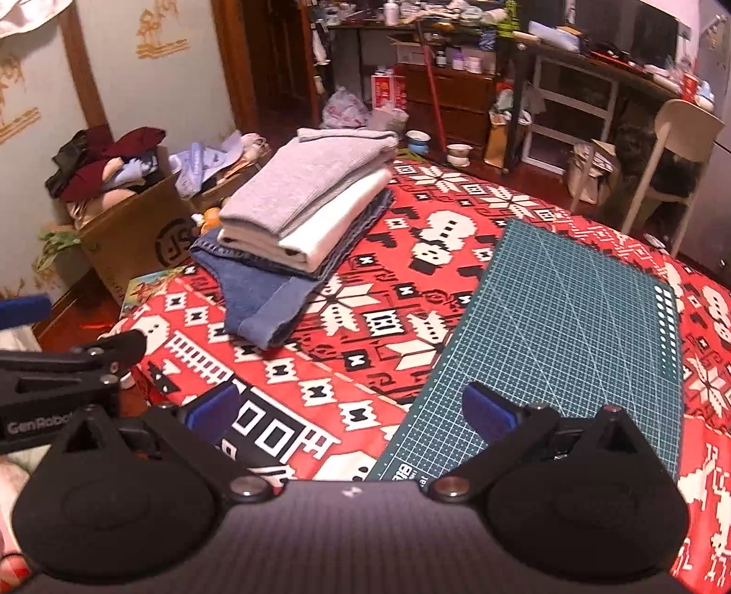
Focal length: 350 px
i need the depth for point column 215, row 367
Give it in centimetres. 33.9 centimeters
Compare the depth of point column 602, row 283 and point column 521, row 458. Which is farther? point column 602, row 283
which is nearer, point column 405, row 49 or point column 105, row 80 point column 105, row 80
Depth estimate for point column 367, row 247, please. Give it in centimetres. 46.4 centimeters
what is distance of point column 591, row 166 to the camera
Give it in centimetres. 139.4 centimeters
